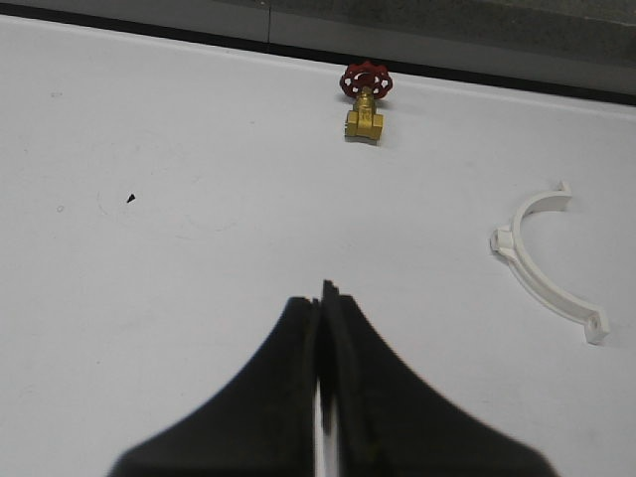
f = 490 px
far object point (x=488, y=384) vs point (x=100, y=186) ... point (x=100, y=186)
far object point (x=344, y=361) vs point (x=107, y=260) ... point (x=107, y=260)
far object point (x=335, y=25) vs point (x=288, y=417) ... point (x=335, y=25)
